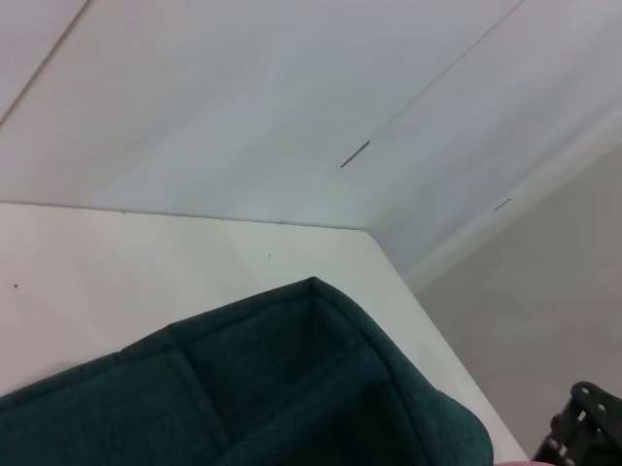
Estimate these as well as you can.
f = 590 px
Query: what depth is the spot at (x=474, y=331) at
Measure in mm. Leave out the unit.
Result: 1476
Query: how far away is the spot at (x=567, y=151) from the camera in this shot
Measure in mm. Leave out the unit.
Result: 1129
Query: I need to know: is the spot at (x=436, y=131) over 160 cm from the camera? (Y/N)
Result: N
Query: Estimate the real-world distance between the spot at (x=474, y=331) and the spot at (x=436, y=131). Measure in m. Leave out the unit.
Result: 0.891
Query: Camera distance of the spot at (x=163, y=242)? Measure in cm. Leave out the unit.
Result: 51.0
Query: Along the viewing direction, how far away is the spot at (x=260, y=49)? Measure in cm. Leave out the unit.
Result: 41.0
